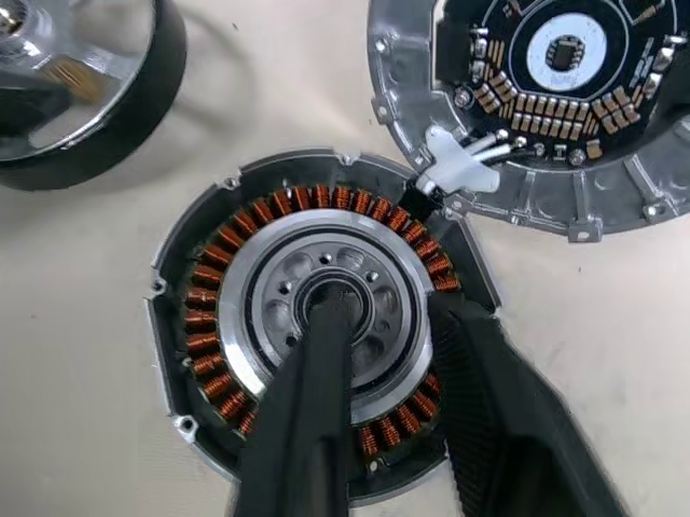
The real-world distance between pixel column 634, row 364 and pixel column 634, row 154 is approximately three inches.
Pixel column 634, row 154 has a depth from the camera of four inches.
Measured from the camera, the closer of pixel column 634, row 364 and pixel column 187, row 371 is pixel column 187, row 371.
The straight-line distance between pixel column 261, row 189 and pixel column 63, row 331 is three inches.
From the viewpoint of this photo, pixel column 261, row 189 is five inches away.
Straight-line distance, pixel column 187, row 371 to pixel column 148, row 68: three inches.
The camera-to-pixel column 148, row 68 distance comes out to five inches.
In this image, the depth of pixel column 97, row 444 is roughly five inches.
